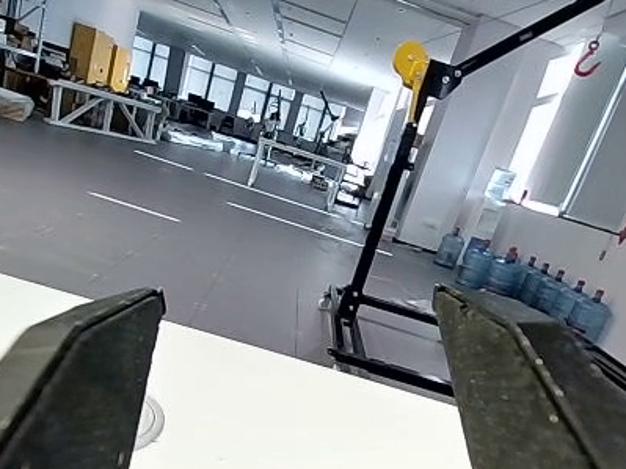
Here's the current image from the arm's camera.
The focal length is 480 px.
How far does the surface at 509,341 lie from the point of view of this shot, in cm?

7.0 cm

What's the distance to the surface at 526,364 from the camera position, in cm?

6.5 cm

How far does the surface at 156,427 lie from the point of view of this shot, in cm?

25.7 cm

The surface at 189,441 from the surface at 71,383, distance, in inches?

8.7 in

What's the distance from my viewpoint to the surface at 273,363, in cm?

37.0 cm

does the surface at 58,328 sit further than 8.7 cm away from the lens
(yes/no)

no

